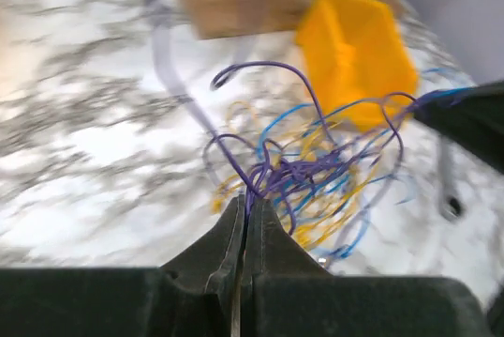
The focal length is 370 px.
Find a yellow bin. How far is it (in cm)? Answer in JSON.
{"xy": [339, 64], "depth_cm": 40.5}
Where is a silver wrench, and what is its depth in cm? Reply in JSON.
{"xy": [450, 205], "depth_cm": 48.8}
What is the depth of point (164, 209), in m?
0.322
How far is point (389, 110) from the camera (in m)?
0.459
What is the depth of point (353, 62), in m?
0.546
